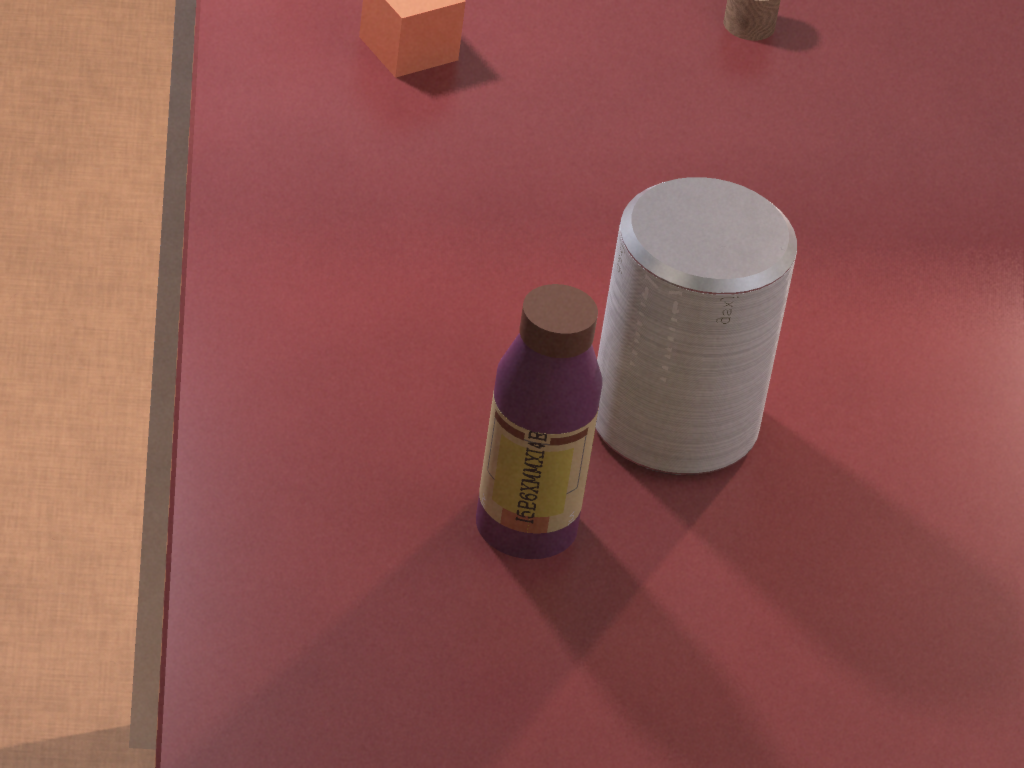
10ft: is the bottle @ <541, 427> farther than that from the camera?
no
What is the depth value of the block @ <412, 32> in feet?
5.8
How far into the scene is pixel <639, 365>, counting from the camera in feet?
5.1
